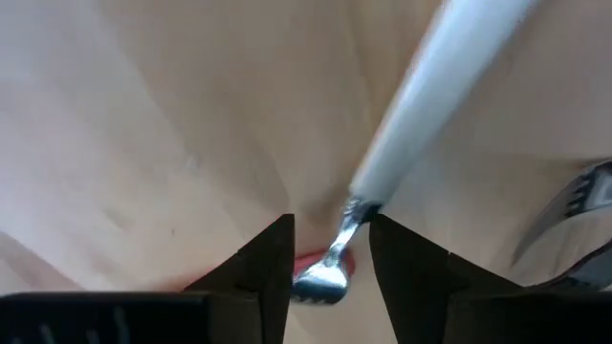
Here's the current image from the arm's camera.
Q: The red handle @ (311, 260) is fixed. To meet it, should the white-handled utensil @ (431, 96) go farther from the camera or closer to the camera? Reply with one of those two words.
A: Farther
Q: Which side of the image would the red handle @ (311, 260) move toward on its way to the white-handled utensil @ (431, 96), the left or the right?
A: Right
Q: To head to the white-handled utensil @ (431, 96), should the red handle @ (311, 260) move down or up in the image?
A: Up
